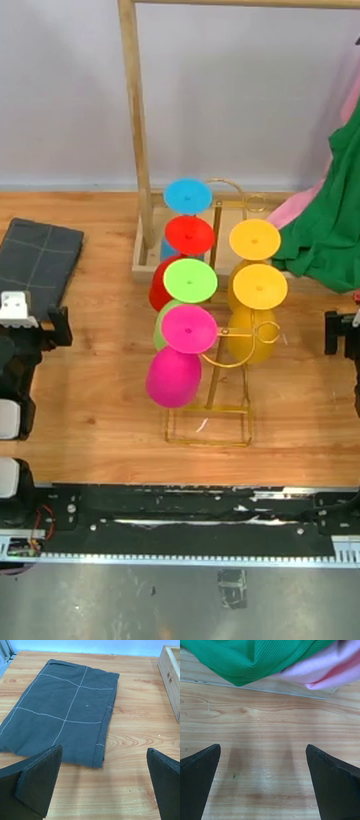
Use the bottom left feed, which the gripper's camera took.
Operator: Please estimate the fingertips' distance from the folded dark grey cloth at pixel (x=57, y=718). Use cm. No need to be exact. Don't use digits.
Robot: fourteen centimetres
